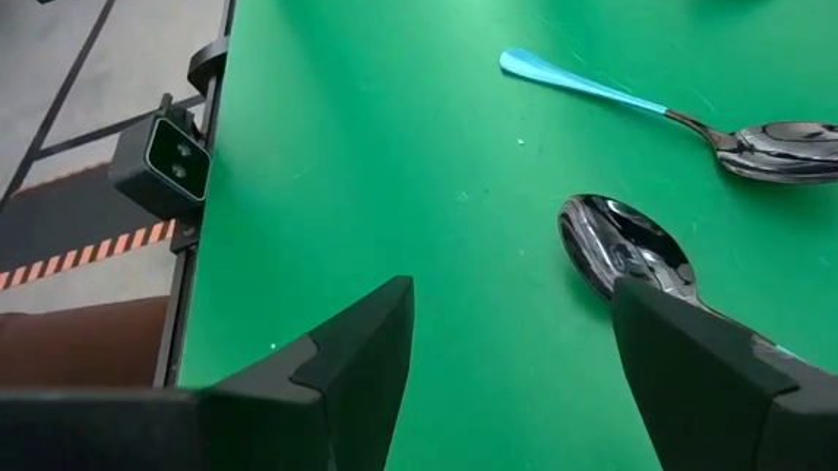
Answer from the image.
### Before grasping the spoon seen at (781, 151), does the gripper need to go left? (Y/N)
N

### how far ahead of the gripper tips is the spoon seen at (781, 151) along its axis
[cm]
10.1

